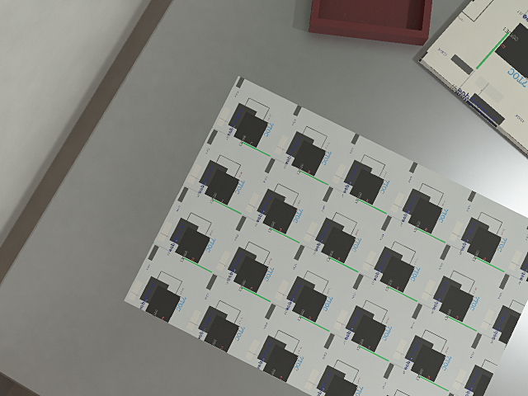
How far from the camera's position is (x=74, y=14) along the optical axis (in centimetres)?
52.6

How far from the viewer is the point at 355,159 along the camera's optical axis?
612mm

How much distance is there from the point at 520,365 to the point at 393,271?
0.127 meters

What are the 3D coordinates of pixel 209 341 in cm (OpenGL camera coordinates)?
(-4.5, -11.7, -60.0)

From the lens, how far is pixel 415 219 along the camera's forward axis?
23.94 inches

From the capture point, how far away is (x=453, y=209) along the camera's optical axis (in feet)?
1.997

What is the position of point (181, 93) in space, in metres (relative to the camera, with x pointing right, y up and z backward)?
(-0.069, 0.088, -0.617)

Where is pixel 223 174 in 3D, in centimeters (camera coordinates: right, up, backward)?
(-3.4, 2.0, -61.1)

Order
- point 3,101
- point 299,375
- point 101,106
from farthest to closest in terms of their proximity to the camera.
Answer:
point 101,106 → point 299,375 → point 3,101

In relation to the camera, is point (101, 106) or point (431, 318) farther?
point (101, 106)

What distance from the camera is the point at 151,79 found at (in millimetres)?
618

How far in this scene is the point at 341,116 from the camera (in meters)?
0.615

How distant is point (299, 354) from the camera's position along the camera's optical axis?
23.58 inches

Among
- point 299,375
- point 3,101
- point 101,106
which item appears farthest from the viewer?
point 101,106

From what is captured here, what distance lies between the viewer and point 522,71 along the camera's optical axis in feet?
1.996

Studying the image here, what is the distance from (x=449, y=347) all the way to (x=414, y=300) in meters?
0.047

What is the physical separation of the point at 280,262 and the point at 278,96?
0.140 m

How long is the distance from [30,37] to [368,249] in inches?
12.13

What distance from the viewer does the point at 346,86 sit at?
0.617 metres

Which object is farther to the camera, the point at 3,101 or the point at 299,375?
the point at 299,375

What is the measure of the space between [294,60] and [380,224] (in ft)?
0.511

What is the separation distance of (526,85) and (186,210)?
0.301 m

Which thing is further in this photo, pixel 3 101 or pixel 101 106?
pixel 101 106
